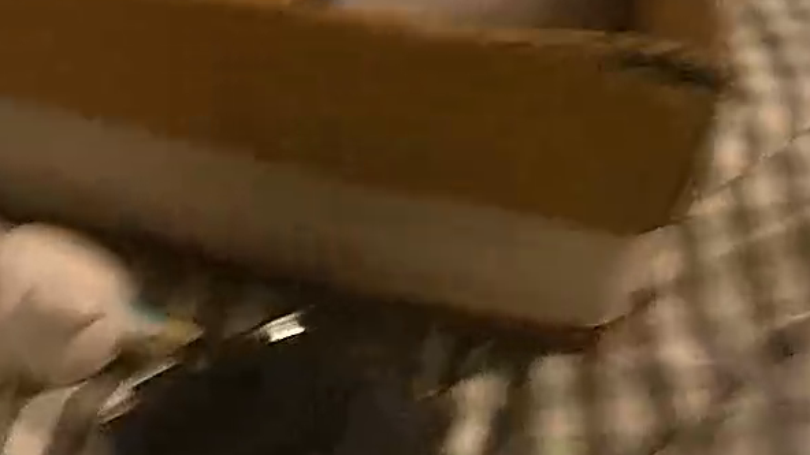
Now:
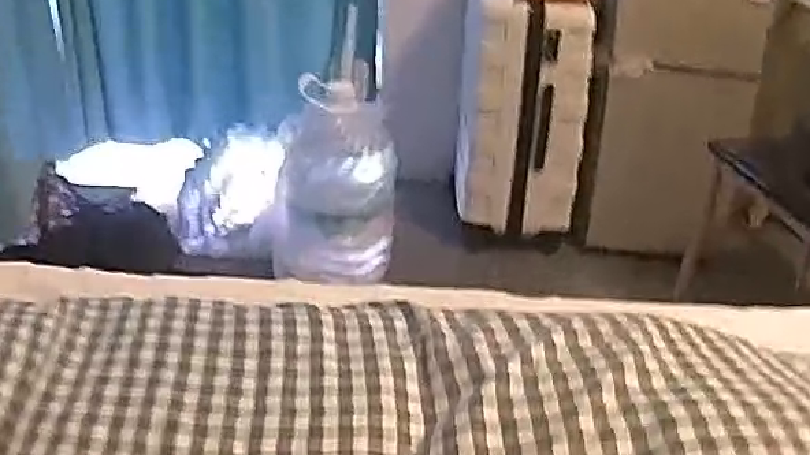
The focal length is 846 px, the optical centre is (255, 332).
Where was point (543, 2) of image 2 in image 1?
out of view
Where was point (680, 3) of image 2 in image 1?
out of view
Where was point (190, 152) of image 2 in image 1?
out of view
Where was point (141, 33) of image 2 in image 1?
out of view
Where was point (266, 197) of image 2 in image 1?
out of view
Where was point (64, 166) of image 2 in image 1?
out of view
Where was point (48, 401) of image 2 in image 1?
out of view
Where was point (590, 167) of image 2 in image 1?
out of view
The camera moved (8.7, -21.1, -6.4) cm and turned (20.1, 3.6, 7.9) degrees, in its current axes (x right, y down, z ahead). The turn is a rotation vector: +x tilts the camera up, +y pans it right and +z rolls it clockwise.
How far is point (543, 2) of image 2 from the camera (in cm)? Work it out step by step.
Match in image 1: out of view, so can't triangulate
Estimated depth ≈ 167.2 cm
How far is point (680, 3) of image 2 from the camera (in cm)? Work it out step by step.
Match in image 1: out of view, so can't triangulate
Estimated depth ≈ 164.2 cm
